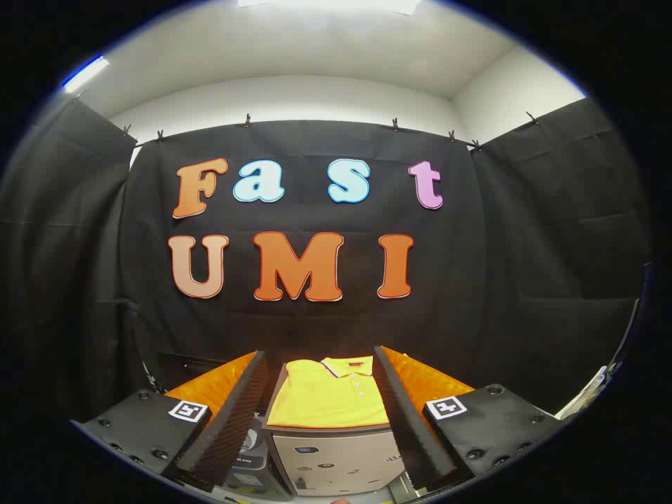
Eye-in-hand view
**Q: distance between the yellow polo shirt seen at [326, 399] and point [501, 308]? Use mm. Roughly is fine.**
1069 millimeters.

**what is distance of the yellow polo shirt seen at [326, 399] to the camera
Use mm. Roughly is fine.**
415 millimeters.

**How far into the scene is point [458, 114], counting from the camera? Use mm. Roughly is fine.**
1325 millimeters.

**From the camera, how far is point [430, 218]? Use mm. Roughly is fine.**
1064 millimeters.

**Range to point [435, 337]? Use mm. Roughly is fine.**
1008 millimeters.

